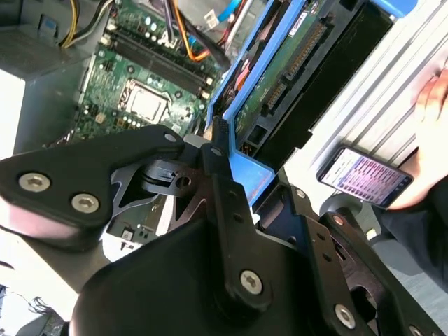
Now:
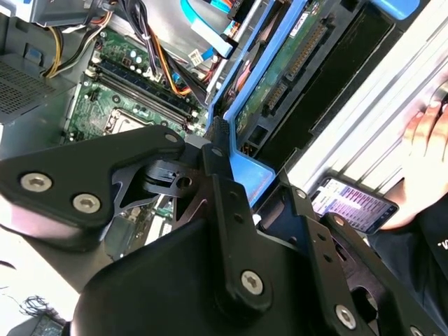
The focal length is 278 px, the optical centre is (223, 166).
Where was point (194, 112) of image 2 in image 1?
[209, 79]
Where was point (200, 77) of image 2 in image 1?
[216, 39]
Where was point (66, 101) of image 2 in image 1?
[80, 74]
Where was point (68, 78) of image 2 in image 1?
[83, 48]
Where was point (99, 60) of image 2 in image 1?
[115, 27]
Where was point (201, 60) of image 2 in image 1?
[217, 23]
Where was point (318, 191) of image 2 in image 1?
[333, 161]
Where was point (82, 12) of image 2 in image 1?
out of view
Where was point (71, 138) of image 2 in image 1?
[86, 111]
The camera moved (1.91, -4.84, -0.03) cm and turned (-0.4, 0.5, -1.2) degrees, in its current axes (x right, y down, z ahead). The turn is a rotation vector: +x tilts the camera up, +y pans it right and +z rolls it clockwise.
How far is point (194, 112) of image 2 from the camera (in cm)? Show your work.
In image 1: (209, 79)
Lens distortion: small
Without the rotation = (209, 79) rotated by (0.4, -0.5, 1.2) degrees = (208, 77)
Disparity in y = 77 − 112 = -35 px
Pixels from centre = 77 − 166 = -89 px
Depth = (focal length × move down − pixels from centre × move ahead) ÷ disparity = (278 × (-4.84) − (-89) × (-0.03)) ÷ (-35) = (-1345.52 − 2.67) ÷ (-35) = -1348.19 ÷ (-35) = 38.5 cm
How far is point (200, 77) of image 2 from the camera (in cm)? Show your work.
In image 1: (216, 39)
Lens distortion: small
Without the rotation = (216, 39) rotated by (0.4, -0.5, 1.2) degrees = (216, 36)
Disparity in y = 36 − 77 = -41 px
Pixels from centre = 36 − 166 = -130 px
Depth = (focal length × move down − pixels from centre × move ahead) ÷ disparity = (278 × (-4.84) − (-130) × (-0.03)) ÷ (-41) = (-1345.52 − 3.9) ÷ (-41) = -1349.42 ÷ (-41) = 32.9 cm
